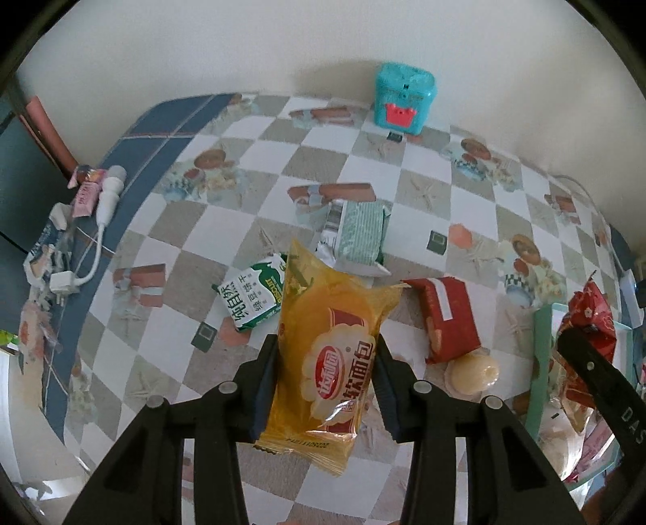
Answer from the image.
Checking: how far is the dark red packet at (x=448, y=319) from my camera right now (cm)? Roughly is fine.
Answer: 18 centimetres.
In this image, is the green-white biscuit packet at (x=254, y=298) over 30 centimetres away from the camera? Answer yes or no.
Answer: No.
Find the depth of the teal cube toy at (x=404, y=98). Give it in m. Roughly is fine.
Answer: 0.24 metres.
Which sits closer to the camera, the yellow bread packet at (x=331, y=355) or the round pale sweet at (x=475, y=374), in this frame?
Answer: The yellow bread packet.
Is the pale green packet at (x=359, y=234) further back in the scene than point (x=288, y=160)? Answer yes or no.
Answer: No.
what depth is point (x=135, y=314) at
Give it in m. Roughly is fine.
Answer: 0.21 metres.
